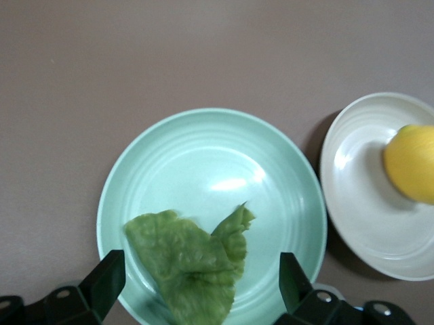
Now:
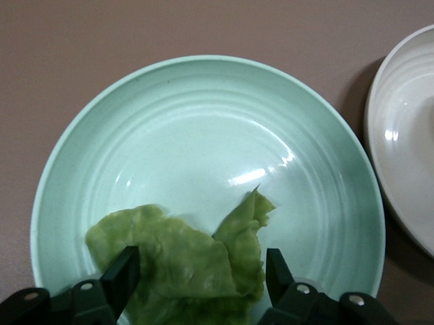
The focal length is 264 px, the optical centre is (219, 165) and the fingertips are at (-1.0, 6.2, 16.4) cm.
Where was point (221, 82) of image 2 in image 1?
[223, 125]
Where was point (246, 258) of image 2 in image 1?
[237, 249]
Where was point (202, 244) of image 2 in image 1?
[204, 237]
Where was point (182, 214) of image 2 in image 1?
[192, 216]
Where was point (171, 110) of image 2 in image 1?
[187, 142]
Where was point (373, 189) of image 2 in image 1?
[321, 207]
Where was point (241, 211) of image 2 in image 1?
[232, 218]
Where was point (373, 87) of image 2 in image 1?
[328, 135]
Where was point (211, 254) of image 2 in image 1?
[210, 244]
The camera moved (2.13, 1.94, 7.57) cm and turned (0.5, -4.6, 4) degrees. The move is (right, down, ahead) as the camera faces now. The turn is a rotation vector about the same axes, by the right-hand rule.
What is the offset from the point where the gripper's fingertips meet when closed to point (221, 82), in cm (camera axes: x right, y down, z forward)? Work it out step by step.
Same point in image 1: (223, 125)
Lens distortion: small
With the camera's turn undone = (223, 125) rotated by (-0.5, 4.6, -4) degrees = (242, 126)
Disparity in y = 126 − 82 = 44 px
Pixels from centre = 126 − 165 = -39 px
Depth = (focal length × move down − pixels from centre × move ahead) ÷ disparity = (264 × 1.94 − (-39) × 7.57) ÷ 44 = (512.16 − (-295.23)) ÷ 44 = 807.39 ÷ 44 = 18.3 cm
Right of the camera = (x − centre x) × depth ÷ focal length = (221 − 219) × 18.3 ÷ 264 = 0.1 cm
Down from the camera = (y − centre y) × depth ÷ focal length = (82 − 165) × 18.3 ÷ 264 = -5.8 cm
Offset = (right, down, depth) − fingertips = (0.1, -5.8, 18.3) − (-1.0, 6.2, 16.4) = (1.1, -12.0, 1.9) cm
Between the fingers? no
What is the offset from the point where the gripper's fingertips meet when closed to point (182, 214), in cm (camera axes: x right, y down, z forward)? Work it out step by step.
Same point in image 1: (192, 216)
Lens distortion: small
With the camera's turn undone = (192, 216) rotated by (-0.5, 4.6, -4) degrees = (217, 219)
Disparity in x = 217 − 182 = 35 px
Pixels from centre = 217 − 219 = -2 px
Depth = (focal length × move right − pixels from centre × move ahead) ÷ disparity = (264 × 2.13 − (-2) × 7.57) ÷ 35 = (562.32 − (-15.14)) ÷ 35 = 577.46 ÷ 35 = 16.5 cm
Right of the camera = (x − centre x) × depth ÷ focal length = (182 − 219) × 16.5 ÷ 264 = -2.3 cm
Down from the camera = (y − centre y) × depth ÷ focal length = (214 − 165) × 16.5 ÷ 264 = 3.1 cm
Offset = (right, down, depth) − fingertips = (-2.3, 3.1, 16.5) − (-1.0, 6.2, 16.4) = (-1.3, -3.1, 0.1) cm
Between the fingers? no
